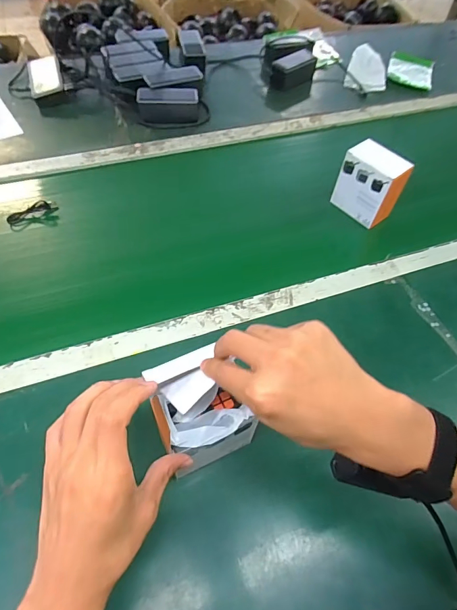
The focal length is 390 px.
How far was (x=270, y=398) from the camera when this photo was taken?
250 millimetres

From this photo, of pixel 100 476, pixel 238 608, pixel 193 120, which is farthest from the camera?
pixel 193 120

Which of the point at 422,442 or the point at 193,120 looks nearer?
the point at 422,442

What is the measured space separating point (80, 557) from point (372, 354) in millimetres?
430

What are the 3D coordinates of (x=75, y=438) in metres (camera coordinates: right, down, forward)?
(-0.115, 0.100, 0.288)

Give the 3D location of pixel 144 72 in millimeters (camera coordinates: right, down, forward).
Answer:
(-192, -530, 879)

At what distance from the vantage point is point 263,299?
23.72 inches

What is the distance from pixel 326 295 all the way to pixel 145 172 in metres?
0.52

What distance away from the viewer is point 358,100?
1.01 meters

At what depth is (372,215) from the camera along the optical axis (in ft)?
2.29

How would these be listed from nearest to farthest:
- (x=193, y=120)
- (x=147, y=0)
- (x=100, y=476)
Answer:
(x=100, y=476) < (x=193, y=120) < (x=147, y=0)

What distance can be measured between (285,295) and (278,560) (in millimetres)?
351

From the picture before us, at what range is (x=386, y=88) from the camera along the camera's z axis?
1.01 metres

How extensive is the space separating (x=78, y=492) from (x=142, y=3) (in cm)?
233.1

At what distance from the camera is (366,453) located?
275 millimetres

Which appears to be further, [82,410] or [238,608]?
[238,608]

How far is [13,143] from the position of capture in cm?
77.9

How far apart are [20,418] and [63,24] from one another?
70.28 inches

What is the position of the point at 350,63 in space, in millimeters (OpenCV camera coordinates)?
(335, -663, 1059)

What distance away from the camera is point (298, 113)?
95.1 centimetres

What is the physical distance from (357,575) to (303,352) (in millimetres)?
306

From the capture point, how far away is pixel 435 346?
572 mm

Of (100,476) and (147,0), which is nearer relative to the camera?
(100,476)
